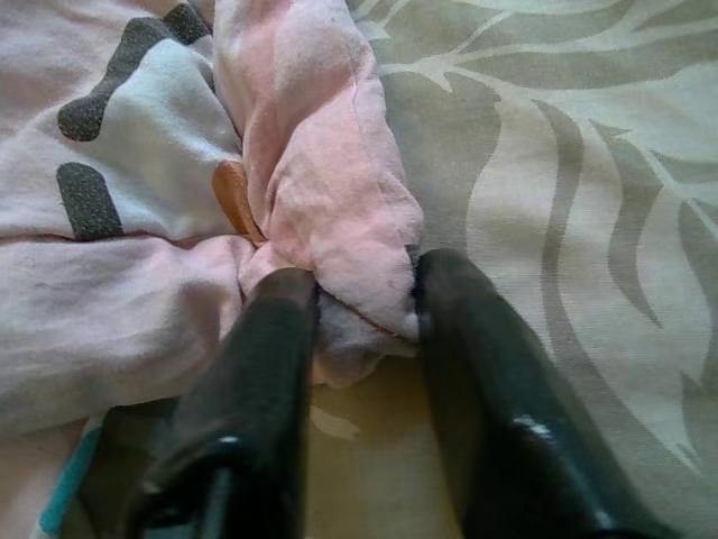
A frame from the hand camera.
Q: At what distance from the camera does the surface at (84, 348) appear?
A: 0.087 m
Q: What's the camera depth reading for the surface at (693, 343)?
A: 0.086 m
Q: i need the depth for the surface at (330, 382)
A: 0.094 m
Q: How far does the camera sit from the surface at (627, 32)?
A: 0.105 m
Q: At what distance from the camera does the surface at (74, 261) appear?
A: 0.096 m
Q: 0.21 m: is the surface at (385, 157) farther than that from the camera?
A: no
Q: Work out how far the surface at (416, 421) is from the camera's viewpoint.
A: 0.089 m
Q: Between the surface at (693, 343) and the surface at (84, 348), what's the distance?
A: 0.119 m
